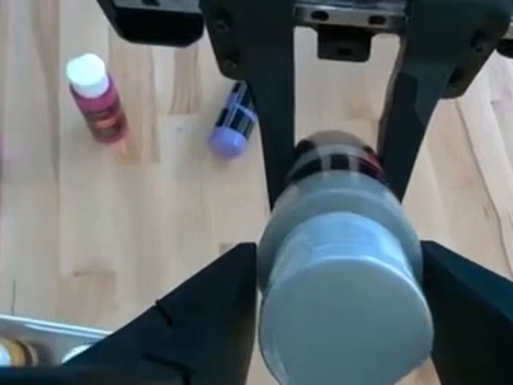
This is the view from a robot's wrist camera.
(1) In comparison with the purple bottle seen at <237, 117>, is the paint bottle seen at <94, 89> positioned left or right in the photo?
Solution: left
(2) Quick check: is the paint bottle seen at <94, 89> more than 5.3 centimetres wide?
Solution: no
